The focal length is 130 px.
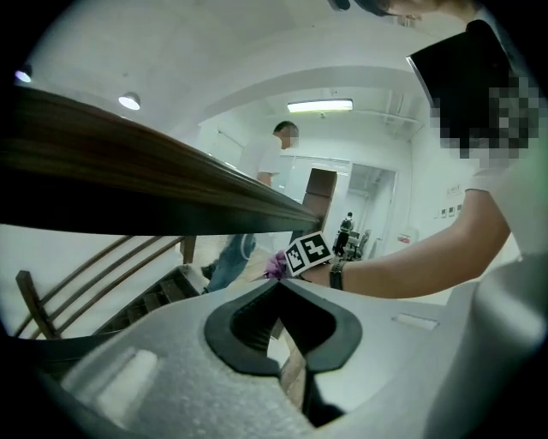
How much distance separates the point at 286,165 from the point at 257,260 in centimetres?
219.2

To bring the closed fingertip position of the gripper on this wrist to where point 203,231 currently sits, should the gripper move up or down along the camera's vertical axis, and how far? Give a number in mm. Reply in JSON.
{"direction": "up", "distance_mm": 37}

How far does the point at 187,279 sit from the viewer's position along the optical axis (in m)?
1.149

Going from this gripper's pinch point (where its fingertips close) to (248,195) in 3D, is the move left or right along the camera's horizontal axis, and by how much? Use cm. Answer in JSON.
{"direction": "left", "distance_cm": 4.2}

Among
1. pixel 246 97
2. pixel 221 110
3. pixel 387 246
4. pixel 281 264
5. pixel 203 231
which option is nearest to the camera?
pixel 203 231

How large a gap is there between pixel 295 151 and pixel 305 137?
1.325 feet

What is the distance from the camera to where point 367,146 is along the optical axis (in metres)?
2.079

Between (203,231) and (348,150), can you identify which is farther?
(348,150)

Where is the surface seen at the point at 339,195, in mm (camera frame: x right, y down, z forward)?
(1223, -403, 2315)

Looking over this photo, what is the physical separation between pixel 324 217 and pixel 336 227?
1865 mm

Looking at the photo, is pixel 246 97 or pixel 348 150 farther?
pixel 348 150

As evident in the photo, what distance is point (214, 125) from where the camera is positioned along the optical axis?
2.188 metres

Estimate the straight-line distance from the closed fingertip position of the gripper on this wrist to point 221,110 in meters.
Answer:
2.171

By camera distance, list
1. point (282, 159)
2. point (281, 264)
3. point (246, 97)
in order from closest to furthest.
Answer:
point (281, 264)
point (246, 97)
point (282, 159)

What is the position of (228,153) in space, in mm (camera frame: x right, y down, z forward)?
(-1134, -1515, 2835)

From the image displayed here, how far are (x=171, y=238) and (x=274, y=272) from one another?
1.501 metres

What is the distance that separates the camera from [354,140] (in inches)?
86.64

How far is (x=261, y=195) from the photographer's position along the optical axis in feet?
0.593

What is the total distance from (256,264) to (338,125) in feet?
10.871

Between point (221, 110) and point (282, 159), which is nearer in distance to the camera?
point (221, 110)

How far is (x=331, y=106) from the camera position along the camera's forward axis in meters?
1.649

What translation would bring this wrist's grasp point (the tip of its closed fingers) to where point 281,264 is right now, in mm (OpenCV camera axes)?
(11, 101, 288)

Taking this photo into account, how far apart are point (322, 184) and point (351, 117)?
2.866m

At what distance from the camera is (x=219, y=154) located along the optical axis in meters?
2.670

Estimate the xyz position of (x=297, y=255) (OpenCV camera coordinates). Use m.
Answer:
(0.045, 0.082, 0.257)

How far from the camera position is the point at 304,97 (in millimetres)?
1983

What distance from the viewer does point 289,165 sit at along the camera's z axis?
2.906 m
